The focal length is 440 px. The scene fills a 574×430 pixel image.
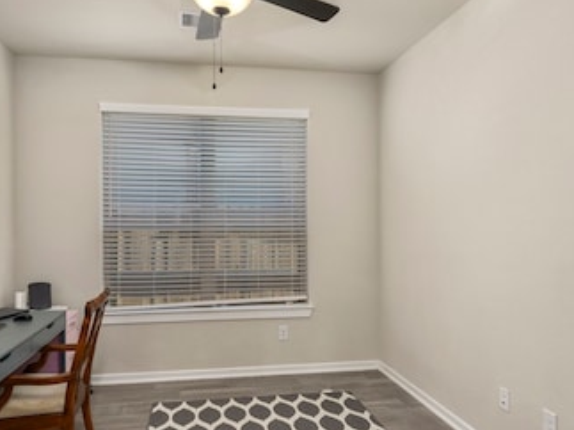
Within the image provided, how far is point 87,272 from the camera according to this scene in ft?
11.4

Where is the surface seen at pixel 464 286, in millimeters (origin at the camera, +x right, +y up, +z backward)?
(1100, -456, -2789)

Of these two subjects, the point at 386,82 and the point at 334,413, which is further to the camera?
the point at 386,82

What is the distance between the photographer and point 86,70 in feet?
11.5

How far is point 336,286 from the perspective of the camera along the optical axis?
3.91 m

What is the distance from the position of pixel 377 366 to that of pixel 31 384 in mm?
2824

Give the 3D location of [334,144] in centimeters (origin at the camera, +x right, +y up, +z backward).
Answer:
(41, 62, -394)

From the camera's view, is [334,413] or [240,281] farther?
[240,281]

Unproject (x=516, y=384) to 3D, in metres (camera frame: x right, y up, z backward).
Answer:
(1.19, -0.90, -2.34)

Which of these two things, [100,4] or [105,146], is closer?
[100,4]

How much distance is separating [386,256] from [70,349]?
2576mm

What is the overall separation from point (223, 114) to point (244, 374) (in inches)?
87.0

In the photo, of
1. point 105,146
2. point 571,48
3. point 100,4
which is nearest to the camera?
point 571,48

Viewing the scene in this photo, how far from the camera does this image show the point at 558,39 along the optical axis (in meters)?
2.11

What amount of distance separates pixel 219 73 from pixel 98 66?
3.21 ft

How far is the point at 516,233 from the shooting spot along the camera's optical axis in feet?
7.77

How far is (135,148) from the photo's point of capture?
3.57 m

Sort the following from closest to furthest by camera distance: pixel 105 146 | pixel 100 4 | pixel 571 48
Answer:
pixel 571 48 < pixel 100 4 < pixel 105 146

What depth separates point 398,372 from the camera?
360cm

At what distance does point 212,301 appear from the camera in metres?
3.68

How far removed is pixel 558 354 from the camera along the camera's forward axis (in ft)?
6.84

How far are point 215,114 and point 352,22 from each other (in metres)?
1.33

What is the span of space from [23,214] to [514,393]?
11.7 ft
